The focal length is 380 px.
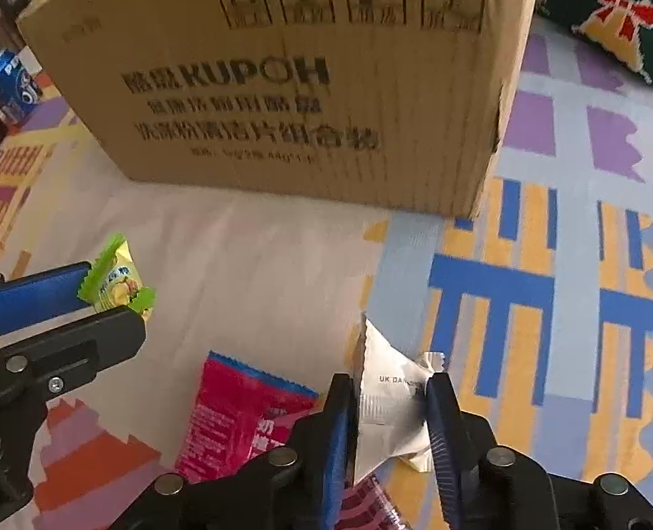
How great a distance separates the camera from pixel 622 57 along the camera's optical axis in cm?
19.3

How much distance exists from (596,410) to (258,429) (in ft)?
0.48

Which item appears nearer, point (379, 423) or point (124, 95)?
point (379, 423)

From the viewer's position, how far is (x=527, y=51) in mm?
234

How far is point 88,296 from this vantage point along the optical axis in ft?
0.42

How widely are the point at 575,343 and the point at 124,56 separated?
0.24 m

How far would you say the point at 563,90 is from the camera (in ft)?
0.69

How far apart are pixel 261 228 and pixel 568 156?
0.601ft

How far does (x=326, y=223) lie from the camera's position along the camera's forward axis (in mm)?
197

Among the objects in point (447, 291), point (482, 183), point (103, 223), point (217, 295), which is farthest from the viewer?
point (103, 223)

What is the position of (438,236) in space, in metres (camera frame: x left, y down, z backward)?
(-0.055, -0.014, -0.181)

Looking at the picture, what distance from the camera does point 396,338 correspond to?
0.16 meters

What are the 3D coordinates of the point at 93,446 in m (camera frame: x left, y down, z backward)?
(0.137, 0.098, -0.170)

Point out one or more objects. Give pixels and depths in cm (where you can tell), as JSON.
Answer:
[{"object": "box", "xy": [292, 60], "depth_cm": 11.7}, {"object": "pink packet", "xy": [239, 419], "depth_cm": 14.7}, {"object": "white snack packet", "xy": [388, 404], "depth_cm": 11.0}, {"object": "blue can", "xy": [10, 85]}]

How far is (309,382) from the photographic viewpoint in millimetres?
164

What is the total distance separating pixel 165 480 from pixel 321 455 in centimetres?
3.6

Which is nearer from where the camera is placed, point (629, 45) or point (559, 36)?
point (629, 45)

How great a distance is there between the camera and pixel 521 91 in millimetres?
215
